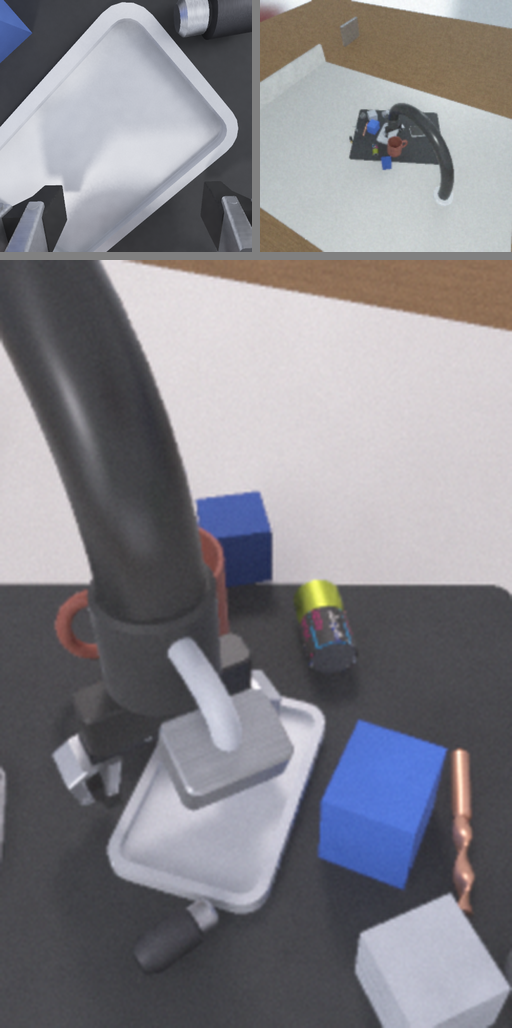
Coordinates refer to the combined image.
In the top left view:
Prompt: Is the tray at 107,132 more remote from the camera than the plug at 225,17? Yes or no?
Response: Yes.

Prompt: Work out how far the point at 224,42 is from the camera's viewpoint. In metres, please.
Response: About 0.097 metres from the camera.

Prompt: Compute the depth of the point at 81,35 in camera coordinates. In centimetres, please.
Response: Roughly 9.7 centimetres from the viewpoint.

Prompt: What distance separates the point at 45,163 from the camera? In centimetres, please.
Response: Maybe 11.4 centimetres.

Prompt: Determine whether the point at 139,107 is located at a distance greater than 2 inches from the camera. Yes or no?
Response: Yes.

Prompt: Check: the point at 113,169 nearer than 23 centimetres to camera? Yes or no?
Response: Yes.

